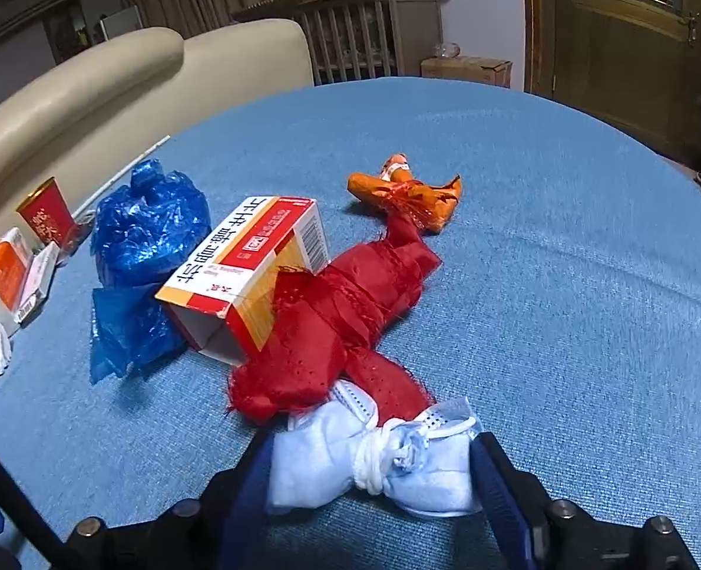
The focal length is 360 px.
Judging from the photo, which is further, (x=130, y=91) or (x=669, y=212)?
(x=130, y=91)

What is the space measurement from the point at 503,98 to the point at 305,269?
1.397ft

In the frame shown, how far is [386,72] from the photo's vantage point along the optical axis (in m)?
1.77

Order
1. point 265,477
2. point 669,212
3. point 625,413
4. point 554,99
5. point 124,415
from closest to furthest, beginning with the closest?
point 265,477 → point 625,413 → point 124,415 → point 669,212 → point 554,99

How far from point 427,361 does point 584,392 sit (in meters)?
0.07

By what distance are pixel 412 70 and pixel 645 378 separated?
2131 millimetres

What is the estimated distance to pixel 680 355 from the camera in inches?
5.01

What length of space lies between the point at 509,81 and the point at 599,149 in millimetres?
2165

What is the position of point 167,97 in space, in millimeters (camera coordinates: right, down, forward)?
(-348, -370, 563)

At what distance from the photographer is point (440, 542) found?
0.10m

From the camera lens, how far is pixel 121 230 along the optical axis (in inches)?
5.86

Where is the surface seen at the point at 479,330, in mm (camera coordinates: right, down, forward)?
(61, 21, 163)

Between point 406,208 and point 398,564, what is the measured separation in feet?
0.60

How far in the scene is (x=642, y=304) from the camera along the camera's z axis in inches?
6.07

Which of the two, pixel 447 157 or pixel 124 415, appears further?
pixel 447 157

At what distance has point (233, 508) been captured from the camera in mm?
69

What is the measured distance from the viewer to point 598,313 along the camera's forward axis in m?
0.16

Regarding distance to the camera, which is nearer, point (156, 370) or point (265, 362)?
point (265, 362)

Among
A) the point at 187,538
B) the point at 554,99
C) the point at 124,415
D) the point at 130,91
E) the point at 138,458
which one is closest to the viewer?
the point at 187,538

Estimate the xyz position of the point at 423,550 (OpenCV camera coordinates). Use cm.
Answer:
(2.5, 9.2, 10.0)

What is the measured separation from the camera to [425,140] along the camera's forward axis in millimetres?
332

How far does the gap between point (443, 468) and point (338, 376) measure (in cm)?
5.4

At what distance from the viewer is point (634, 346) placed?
138mm
